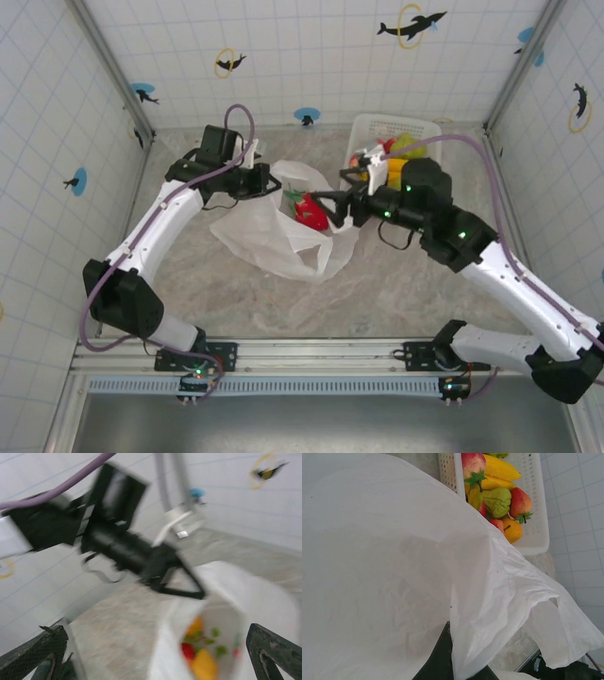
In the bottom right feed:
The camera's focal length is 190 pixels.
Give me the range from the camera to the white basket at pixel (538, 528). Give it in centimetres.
43.9 cm.

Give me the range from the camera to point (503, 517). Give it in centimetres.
43.3 cm.

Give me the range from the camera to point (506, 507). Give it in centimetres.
42.1 cm.

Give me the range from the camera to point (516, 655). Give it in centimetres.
48.4 cm.

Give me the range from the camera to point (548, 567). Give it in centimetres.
63.3 cm.

